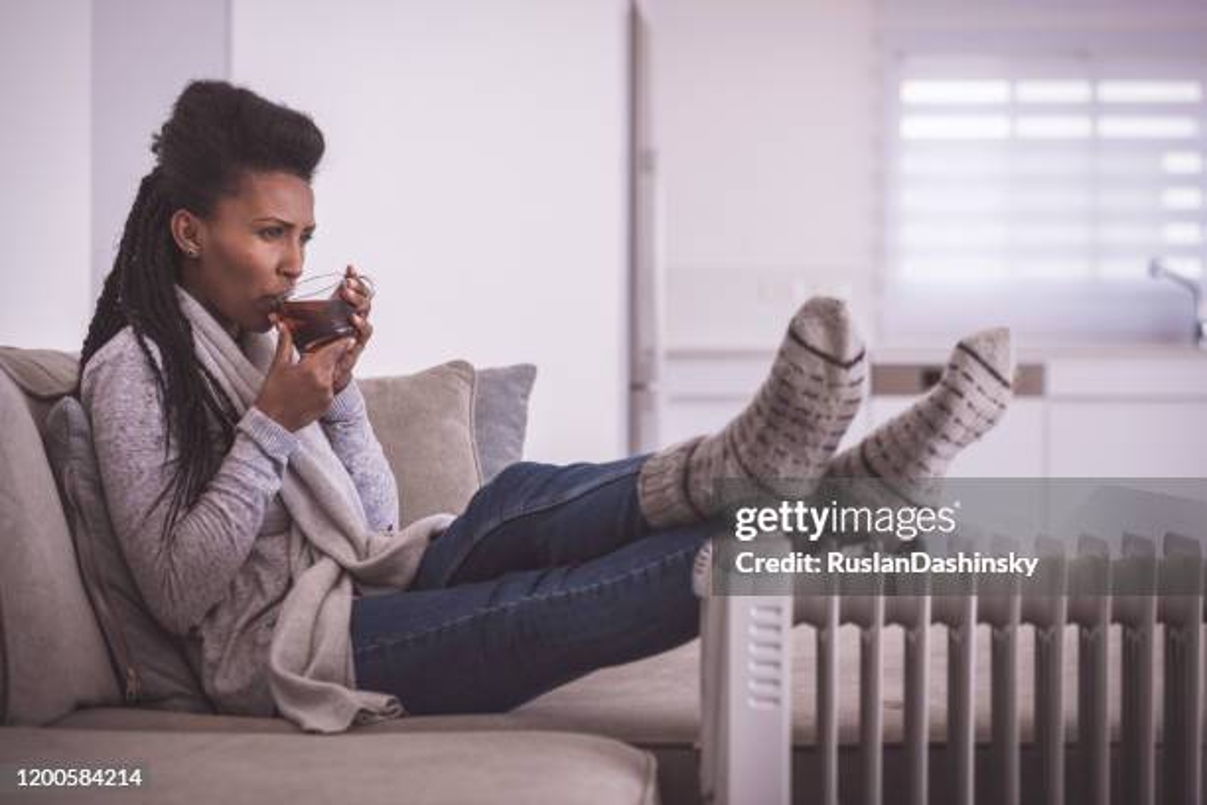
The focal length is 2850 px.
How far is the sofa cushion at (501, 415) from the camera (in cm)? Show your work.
Opposite edges: (495, 367), (488, 481)
Actual size ~ 15.5 cm
Apparent size = sqrt((495 - 488)**2 + (481 - 367)**2) = 114 px
Distance from the camera = focal length * actual size / apparent size = 2850 * 15.5 / 114 = 387.5 cm
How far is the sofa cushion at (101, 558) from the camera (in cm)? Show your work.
Opposite edges: (47, 411), (174, 709)
Actual size ~ 35.9 cm
Apparent size = sqrt((174 - 47)**2 + (709 - 411)**2) = 324 px
Distance from the camera = focal length * actual size / apparent size = 2850 * 35.9 / 324 = 315.8 cm
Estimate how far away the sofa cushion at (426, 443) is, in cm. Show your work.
Opposite edges: (425, 369), (456, 514)
Actual size ~ 19.4 cm
Apparent size = sqrt((456 - 425)**2 + (514 - 369)**2) = 148 px
Distance from the camera = focal length * actual size / apparent size = 2850 * 19.4 / 148 = 373.6 cm
